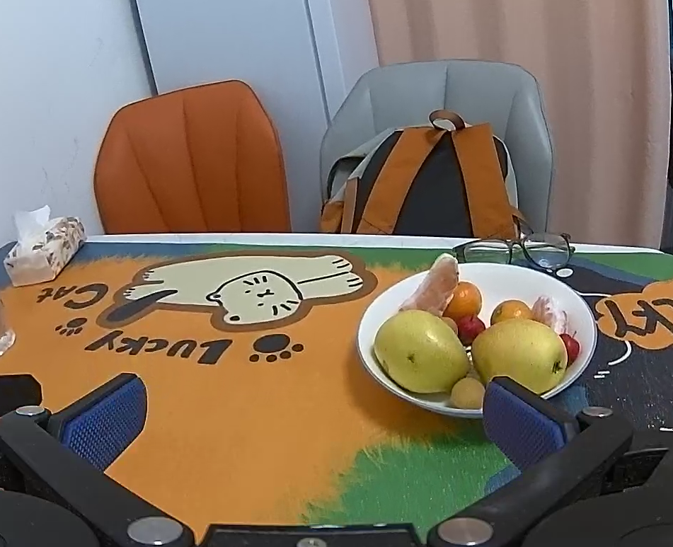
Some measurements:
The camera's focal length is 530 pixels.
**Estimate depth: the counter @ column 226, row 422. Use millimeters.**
430 mm

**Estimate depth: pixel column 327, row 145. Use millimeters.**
1034 mm

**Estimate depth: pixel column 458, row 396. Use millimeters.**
378 mm

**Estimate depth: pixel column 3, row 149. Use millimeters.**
925 mm

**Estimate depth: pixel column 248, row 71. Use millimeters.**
1234 mm

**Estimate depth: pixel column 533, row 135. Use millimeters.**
846 mm

